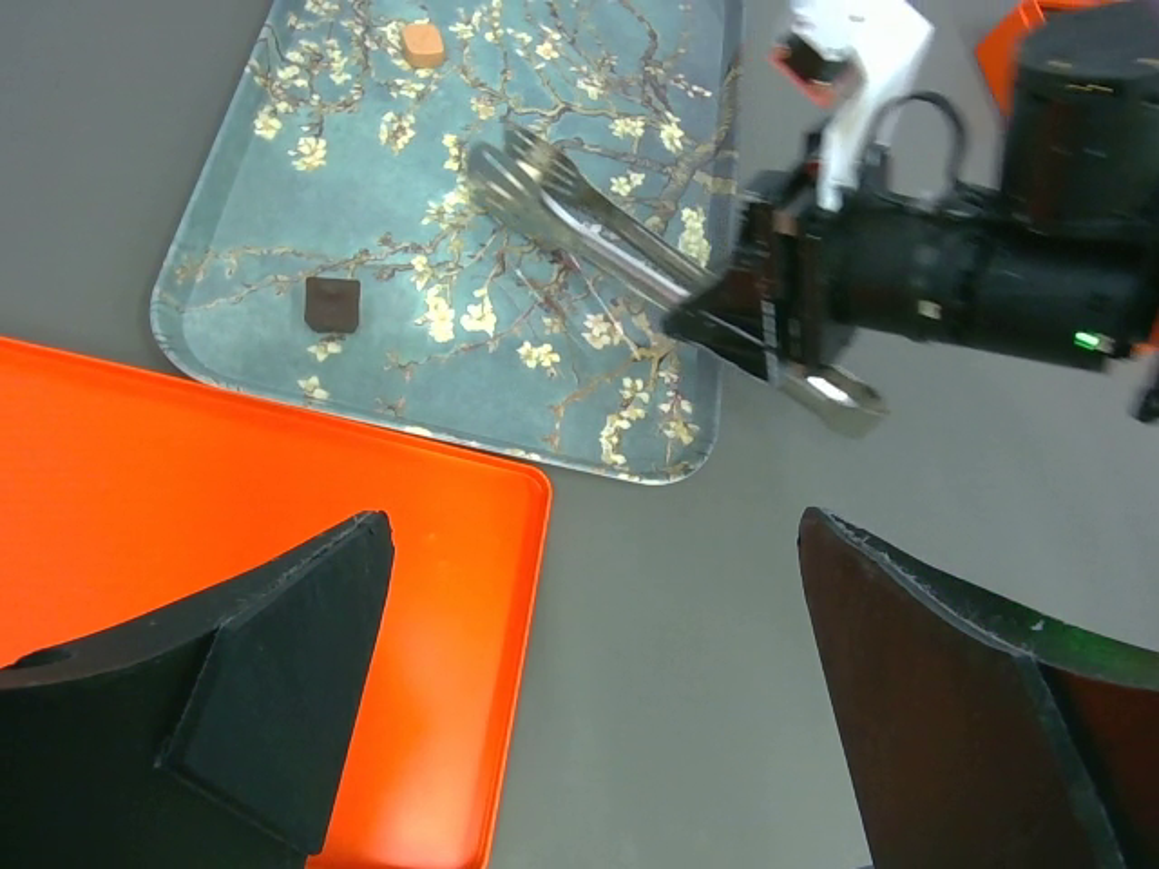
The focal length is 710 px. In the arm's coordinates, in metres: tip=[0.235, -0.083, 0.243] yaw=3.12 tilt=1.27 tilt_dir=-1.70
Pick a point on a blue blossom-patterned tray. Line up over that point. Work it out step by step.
Blue blossom-patterned tray: at (489, 344)
Where the gripper would land: (461, 636)
Error right in the picture ~ 0.005 m
Error up in the picture ~ 0.160 m
Picture right, in the arm's axes = (cos(yaw), sin(yaw)) = (cos(3.12), sin(3.12)) = (-1.000, 0.022)
Picture up, in the arm's axes = (-sin(yaw), cos(yaw)) = (-0.022, -1.000)
Move = error right * picture right + error up * picture up = 0.005 * (-1.000, 0.022) + 0.160 * (-0.022, -1.000) = (-0.009, -0.160) m
Goal = tip + move = (0.235, -0.083) + (-0.009, -0.160) = (0.226, -0.243) m
Distance to move = sqrt((-0.009)**2 + (-0.160)**2) = 0.160 m
Lined up before moving (within 0.02 m)? 0.160 >= 0.02, so no
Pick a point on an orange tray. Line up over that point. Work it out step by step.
Orange tray: at (178, 484)
Where the gripper would land: (461, 636)
Error right in the picture ~ -0.139 m
Error up in the picture ~ 0.065 m
Picture right, in the arm's axes = (cos(yaw), sin(yaw)) = (cos(3.12), sin(3.12)) = (-1.000, 0.022)
Picture up, in the arm's axes = (-sin(yaw), cos(yaw)) = (-0.022, -1.000)
Move = error right * picture right + error up * picture up = -0.139 * (-1.000, 0.022) + 0.065 * (-0.022, -1.000) = (0.138, -0.068) m
Goal = tip + move = (0.235, -0.083) + (0.138, -0.068) = (0.373, -0.151) m
Distance to move = sqrt(0.138**2 + (-0.068)**2) = 0.154 m
Lined up before moving (within 0.02 m)? 0.154 >= 0.02, so no
